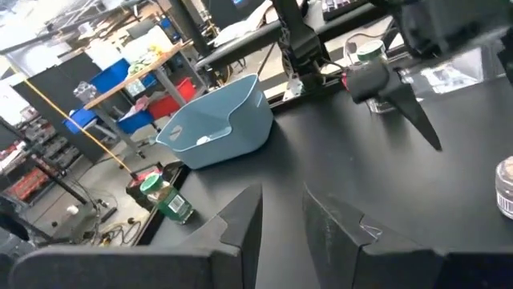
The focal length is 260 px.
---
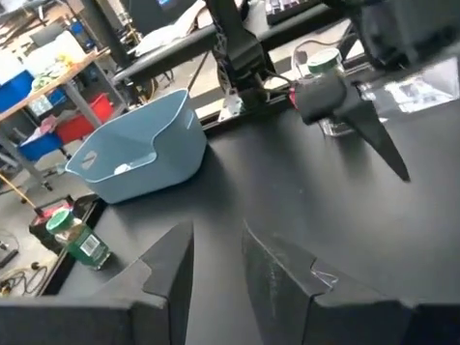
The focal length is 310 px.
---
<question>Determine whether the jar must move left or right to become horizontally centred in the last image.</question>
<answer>right</answer>
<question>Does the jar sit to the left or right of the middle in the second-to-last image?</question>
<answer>left</answer>
